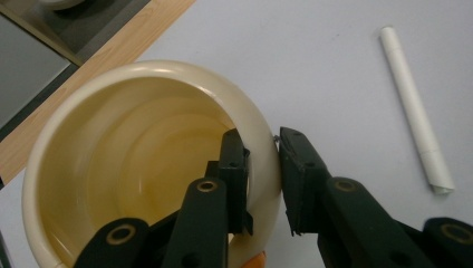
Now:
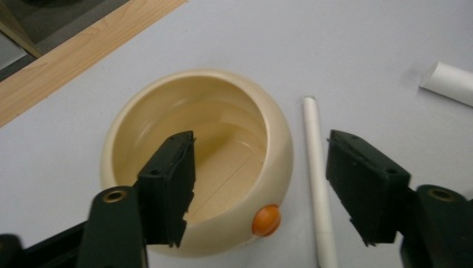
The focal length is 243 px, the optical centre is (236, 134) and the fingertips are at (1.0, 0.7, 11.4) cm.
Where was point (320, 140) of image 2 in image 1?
[408, 66]
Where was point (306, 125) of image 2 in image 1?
[388, 56]
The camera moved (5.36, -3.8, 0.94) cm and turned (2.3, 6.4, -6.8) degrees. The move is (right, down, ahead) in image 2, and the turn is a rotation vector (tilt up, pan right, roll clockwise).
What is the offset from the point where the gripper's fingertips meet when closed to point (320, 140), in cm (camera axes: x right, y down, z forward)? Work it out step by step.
In image 1: (408, 66)
Lens distortion: small
With the camera's turn undone = (408, 66) rotated by (-2.3, -6.4, 6.8) degrees = (375, 98)
Parallax in x = 375 - 320 = 55 px
Pixels from centre = 375 - 236 = 139 px
Depth = (focal length * move right - pixels from centre * move ahead) / parallax = (243 * 5.36 - 139 * 0.94) / 55 = (1302.48 - 130.66) / 55 = 1171.82 / 55 = 21.3 cm
Right of the camera = (x - centre x) * depth / focal length = (320 - 236) * 21.3 / 243 = 7.4 cm
Down from the camera = (y - centre y) * depth / focal length = (140 - 134) * 21.3 / 243 = 0.5 cm
From the fingertips = (right, down, depth) - fingertips = (7.4, 0.5, 21.3) - (1.0, 0.7, 11.4) = (6.4, -0.2, 9.9) cm
Would the fingertips close on that exact spot? no
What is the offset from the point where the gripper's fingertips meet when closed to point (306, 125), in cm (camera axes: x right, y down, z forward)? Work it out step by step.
In image 1: (388, 56)
Lens distortion: small
With the camera's turn undone = (388, 56) rotated by (-2.3, -6.4, 6.8) degrees = (358, 87)
Parallax in x = 358 - 306 = 52 px
Pixels from centre = 358 - 236 = 122 px
Depth = (focal length * move right - pixels from centre * move ahead) / parallax = (243 * 5.36 - 122 * 0.94) / 52 = (1302.48 - 114.68) / 52 = 1187.8 / 52 = 22.8 cm
Right of the camera = (x - centre x) * depth / focal length = (306 - 236) * 22.8 / 243 = 6.6 cm
Down from the camera = (y - centre y) * depth / focal length = (125 - 134) * 22.8 / 243 = -0.8 cm
From the fingertips = (right, down, depth) - fingertips = (6.6, -0.8, 22.8) - (1.0, 0.7, 11.4) = (5.6, -1.5, 11.4) cm
Would the fingertips close on that exact spot? no
